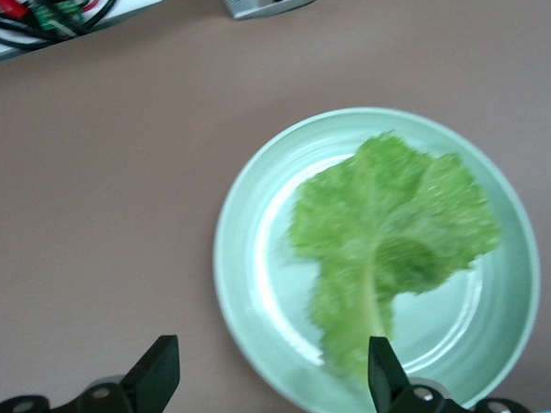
1. Turning the image 90 degrees clockwise, in which half would the lettuce land, top or bottom?
[A] bottom
[B] top
A
2. Suppose the planner flips the frame vertically. Which side, right or left, holds the lettuce?
[A] left
[B] right
B
